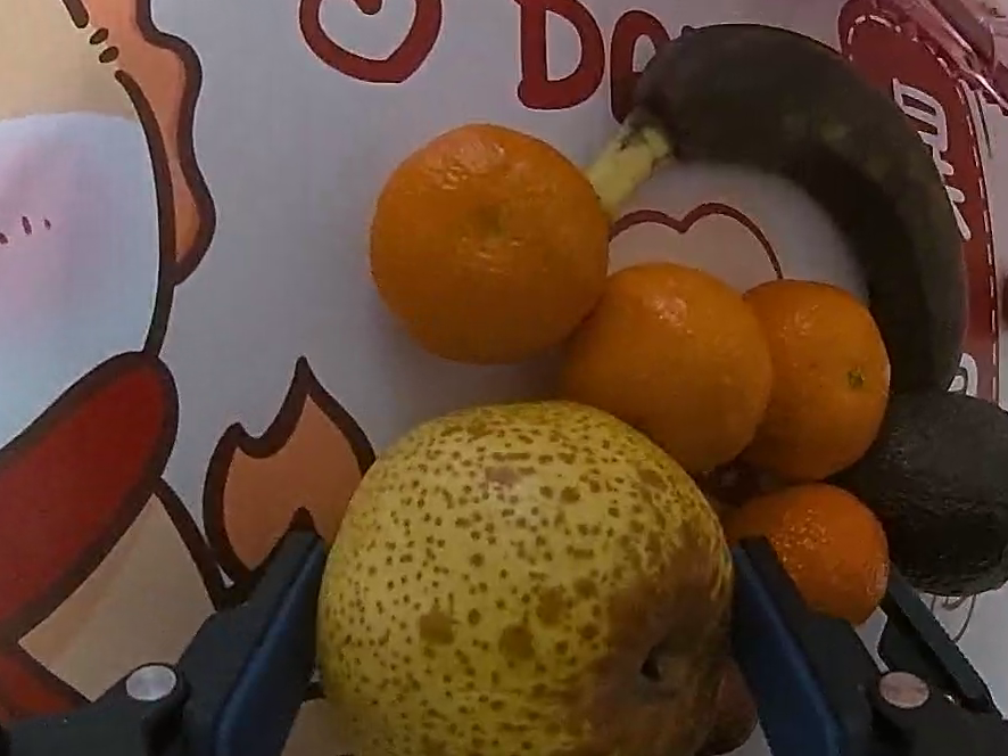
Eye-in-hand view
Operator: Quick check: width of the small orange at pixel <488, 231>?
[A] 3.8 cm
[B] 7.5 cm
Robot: [A] 3.8 cm
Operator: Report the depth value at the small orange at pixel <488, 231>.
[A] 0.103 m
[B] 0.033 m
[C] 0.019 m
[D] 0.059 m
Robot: [A] 0.103 m
